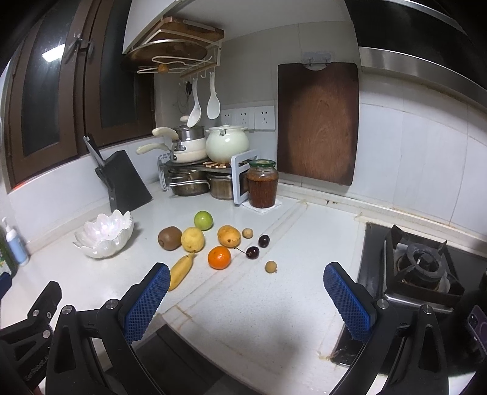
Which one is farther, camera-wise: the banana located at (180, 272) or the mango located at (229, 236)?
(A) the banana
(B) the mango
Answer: B
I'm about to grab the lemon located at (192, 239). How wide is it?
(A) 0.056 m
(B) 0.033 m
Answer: A
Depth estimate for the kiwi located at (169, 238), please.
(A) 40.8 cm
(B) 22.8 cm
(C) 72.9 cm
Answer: A
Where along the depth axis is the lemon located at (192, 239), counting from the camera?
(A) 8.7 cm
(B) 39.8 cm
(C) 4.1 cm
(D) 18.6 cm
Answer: B
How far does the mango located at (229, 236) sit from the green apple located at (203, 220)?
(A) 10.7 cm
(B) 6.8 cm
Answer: A
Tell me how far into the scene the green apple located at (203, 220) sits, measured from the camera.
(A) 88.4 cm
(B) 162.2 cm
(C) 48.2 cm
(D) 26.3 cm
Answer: C
